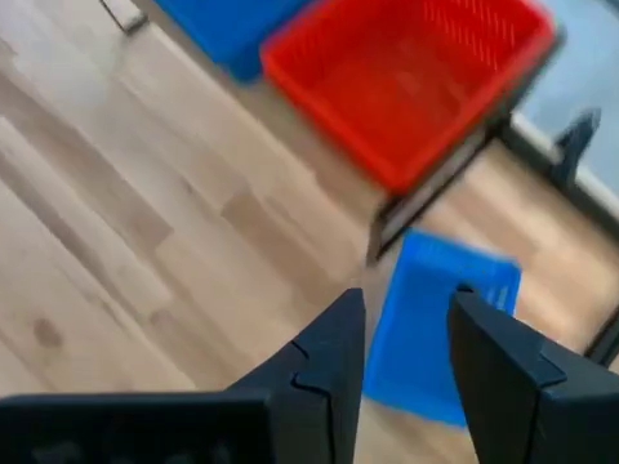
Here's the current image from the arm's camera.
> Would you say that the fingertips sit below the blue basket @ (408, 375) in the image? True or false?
False
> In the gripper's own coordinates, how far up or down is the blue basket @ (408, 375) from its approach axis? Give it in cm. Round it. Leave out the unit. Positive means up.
-22
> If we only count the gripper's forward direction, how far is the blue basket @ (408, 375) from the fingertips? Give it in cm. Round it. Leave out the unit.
24
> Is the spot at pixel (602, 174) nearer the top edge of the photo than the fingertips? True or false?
True
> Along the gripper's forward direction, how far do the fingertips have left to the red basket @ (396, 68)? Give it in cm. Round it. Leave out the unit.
24
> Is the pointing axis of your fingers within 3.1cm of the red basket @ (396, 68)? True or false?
False
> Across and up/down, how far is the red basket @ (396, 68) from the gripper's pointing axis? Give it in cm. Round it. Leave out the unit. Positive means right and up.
(1, 6)
